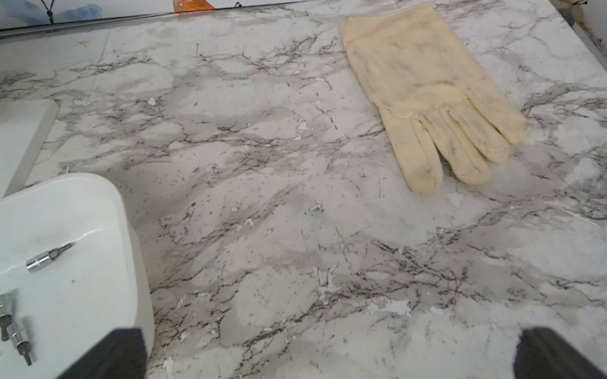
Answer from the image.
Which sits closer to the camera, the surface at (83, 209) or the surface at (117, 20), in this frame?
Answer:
The surface at (83, 209).
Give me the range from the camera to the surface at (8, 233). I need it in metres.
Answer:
Roughly 0.340 metres.
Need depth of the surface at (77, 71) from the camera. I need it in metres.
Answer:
Roughly 0.492 metres.
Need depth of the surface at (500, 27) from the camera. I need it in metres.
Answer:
Roughly 0.463 metres.
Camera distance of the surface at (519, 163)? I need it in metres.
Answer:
Roughly 0.368 metres.
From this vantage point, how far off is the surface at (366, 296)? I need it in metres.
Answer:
Roughly 0.327 metres.
